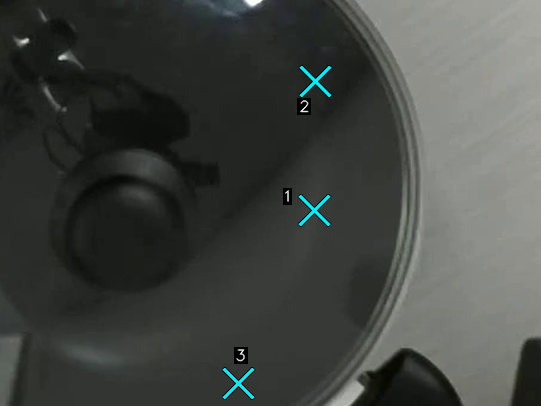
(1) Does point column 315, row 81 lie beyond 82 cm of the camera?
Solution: No.
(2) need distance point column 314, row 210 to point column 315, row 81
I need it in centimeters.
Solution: 5.7
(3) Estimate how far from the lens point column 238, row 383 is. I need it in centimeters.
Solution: 41.1
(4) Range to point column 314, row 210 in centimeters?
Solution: 40.3
